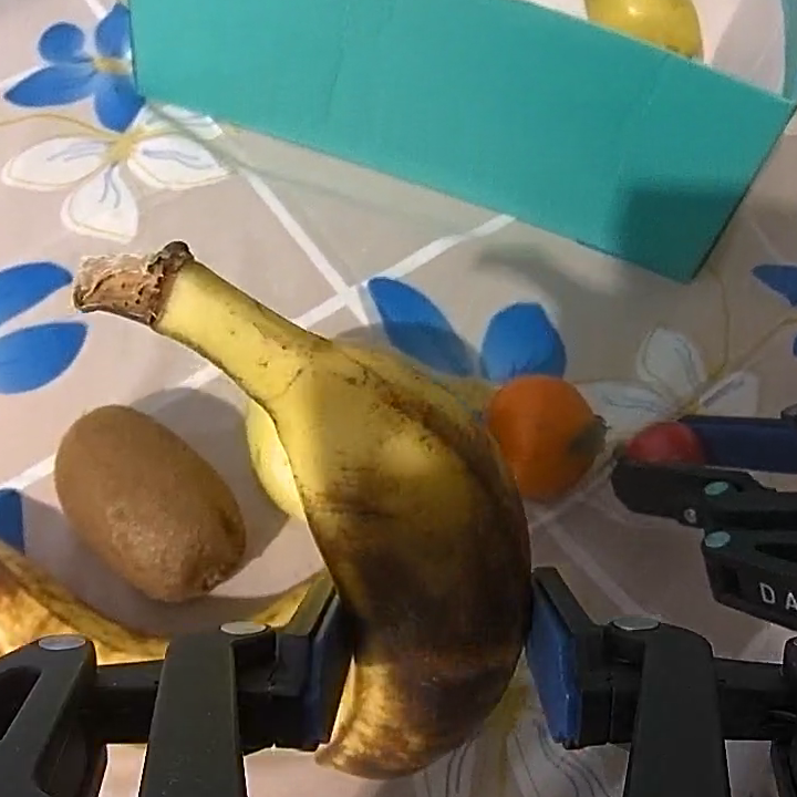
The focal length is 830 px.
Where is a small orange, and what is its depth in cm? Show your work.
Pixel: (544, 424)
Opposite edges: (520, 376), (575, 484)
Span in pixels = √((575 − 520)² + (484 − 376)²) = 121 px
Physical span ≈ 4.1 cm
Depth = focal length × physical span / span in pixels = 830 × 4.1 / 121 = 28.1 cm
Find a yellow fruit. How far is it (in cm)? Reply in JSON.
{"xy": [642, 0], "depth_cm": 41.0}
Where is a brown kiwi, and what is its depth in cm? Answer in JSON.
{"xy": [138, 495], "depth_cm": 23.6}
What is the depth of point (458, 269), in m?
0.347
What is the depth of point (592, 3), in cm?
43.2
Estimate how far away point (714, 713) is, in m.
0.078
